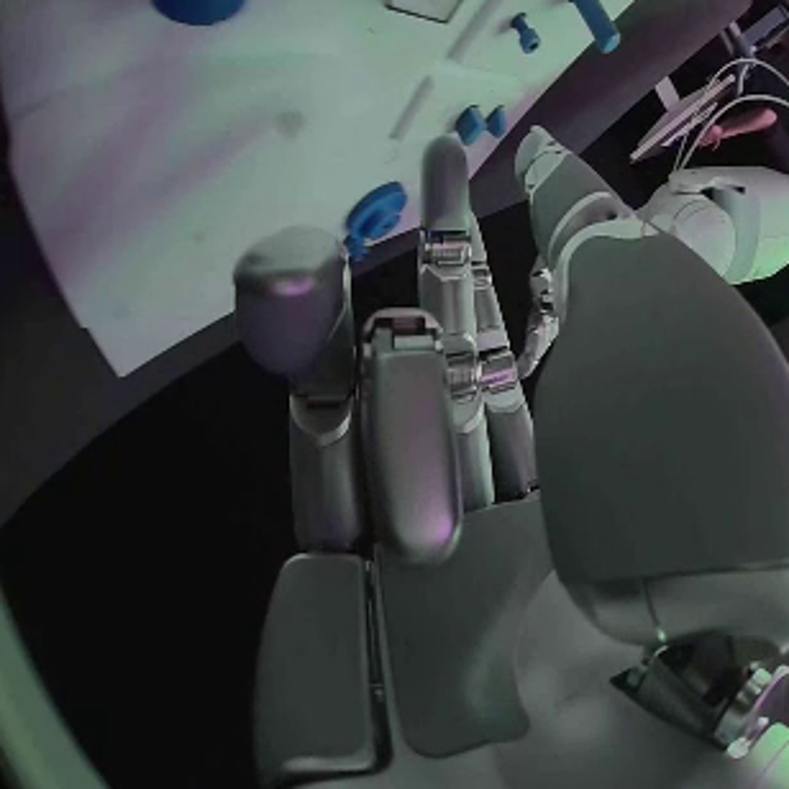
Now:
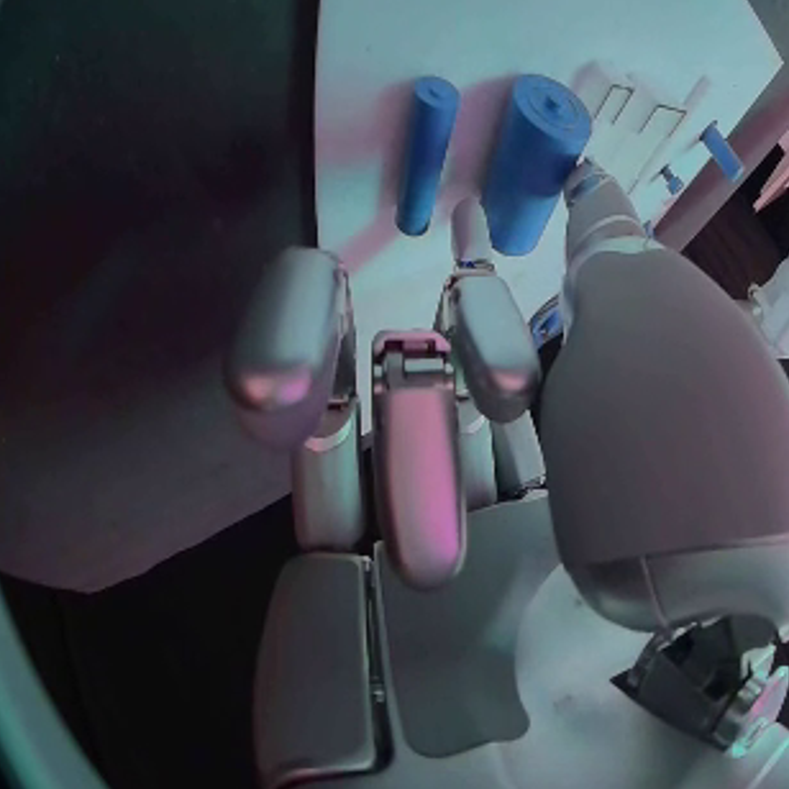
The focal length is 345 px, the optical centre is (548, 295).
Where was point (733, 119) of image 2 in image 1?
[617, 0]
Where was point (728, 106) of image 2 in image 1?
out of view
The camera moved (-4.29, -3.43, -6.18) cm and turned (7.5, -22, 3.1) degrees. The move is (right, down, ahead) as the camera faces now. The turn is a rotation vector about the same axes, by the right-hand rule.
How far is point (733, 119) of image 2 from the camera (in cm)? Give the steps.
Same point in image 1: (617, 0)
Lens distortion: too large to triangulate
Depth by eye ~ 29.5 cm
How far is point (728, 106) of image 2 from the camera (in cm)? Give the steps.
Same point in image 1: out of view, so can't triangulate
Depth by eye ~ 26.5 cm
